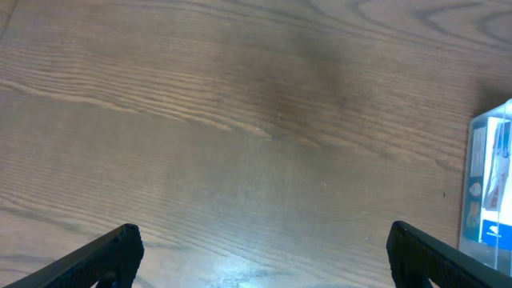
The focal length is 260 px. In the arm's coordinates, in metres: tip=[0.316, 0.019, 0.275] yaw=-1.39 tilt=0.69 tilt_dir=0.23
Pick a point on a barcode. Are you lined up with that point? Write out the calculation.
Barcode: pixel (478, 133)
Where the gripper would land if lowered straight down: (264, 213)
Gap right in the picture ~ 0.303 m
Gap up in the picture ~ 0.110 m
Picture right, in the arm's axes = (cos(yaw), sin(yaw)) = (cos(-1.39), sin(-1.39)) = (0.180, -0.984)
Picture up, in the arm's axes = (-sin(yaw), cos(yaw)) = (0.984, 0.180)
Move = gap right * picture right + gap up * picture up = 0.303 * (0.180, -0.984) + 0.110 * (0.984, 0.180) = (0.163, -0.278) m
Goal = tip + move = (0.316, 0.019) + (0.163, -0.278) = (0.479, -0.259) m
Distance to move = sqrt(0.163**2 + (-0.278)**2) = 0.322 m
Lined up (within 0.02 m)? 0.322 >= 0.02, so no
